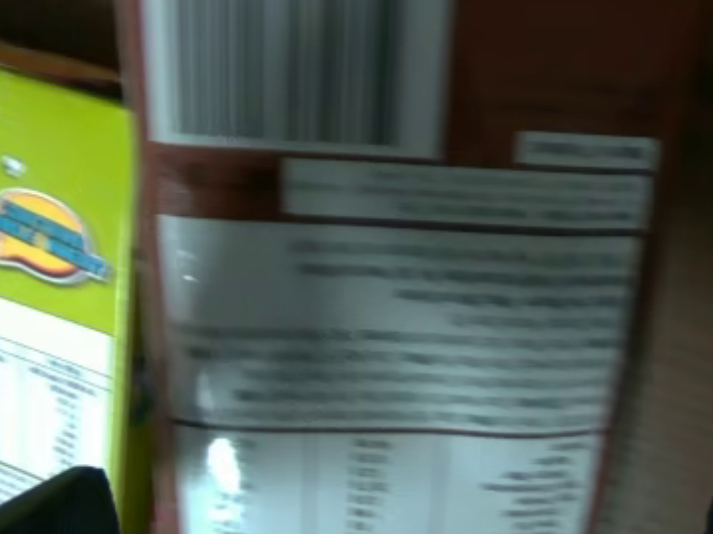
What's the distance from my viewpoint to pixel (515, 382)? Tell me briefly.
That's 3.7 inches.

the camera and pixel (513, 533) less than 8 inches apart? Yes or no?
yes

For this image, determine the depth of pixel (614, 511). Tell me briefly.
The depth is 5.2 inches.

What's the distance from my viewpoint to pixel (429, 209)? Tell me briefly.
The camera is 3.4 inches from pixel (429, 209).

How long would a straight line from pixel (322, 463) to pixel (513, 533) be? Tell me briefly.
It's about 1.3 inches.

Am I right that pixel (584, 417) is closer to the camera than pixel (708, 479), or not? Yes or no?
yes

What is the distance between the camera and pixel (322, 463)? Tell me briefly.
Looks like 3.9 inches.

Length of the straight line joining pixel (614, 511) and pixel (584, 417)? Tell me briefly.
That's roughly 2.0 inches.

